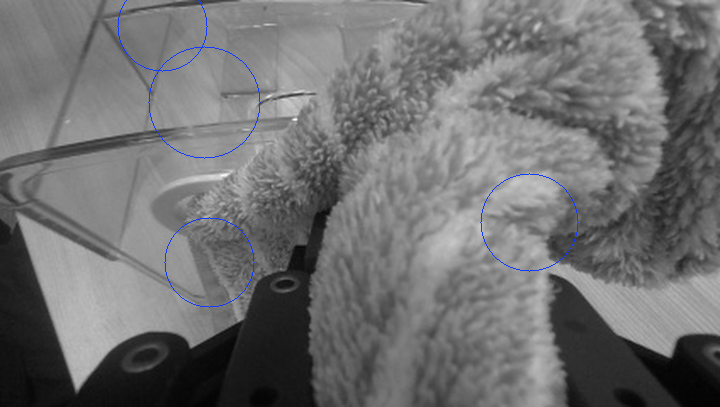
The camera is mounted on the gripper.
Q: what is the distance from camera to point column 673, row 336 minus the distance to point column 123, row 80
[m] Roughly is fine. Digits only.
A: -0.08
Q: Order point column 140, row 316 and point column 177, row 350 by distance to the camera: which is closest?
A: point column 177, row 350
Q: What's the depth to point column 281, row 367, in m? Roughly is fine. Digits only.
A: 0.06
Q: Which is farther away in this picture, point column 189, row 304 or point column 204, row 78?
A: point column 204, row 78
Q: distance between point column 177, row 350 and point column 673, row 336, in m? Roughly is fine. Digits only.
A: 0.26
